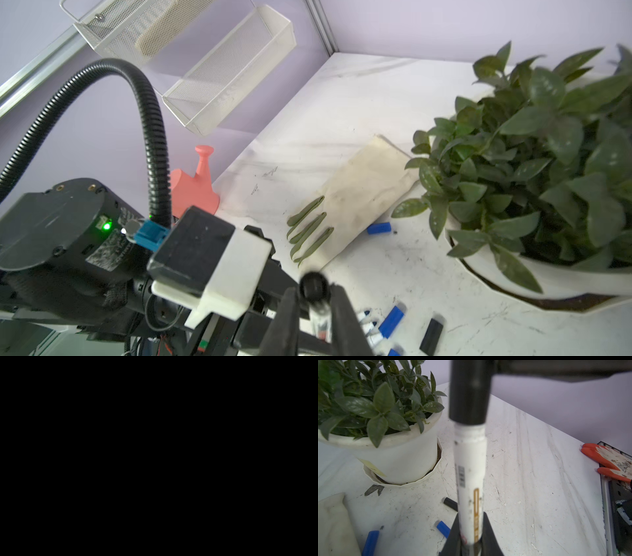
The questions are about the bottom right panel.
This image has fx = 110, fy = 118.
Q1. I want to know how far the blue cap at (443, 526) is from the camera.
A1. 19.3 cm

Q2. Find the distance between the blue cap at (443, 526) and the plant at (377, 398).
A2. 19.2 cm

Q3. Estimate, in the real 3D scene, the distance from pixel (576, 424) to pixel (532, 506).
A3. 44.7 cm

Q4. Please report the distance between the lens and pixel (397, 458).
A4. 16.0 cm

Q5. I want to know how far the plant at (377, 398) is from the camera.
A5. 8.2 cm

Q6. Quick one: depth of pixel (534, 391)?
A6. 49.2 cm

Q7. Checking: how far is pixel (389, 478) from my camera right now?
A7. 19.9 cm

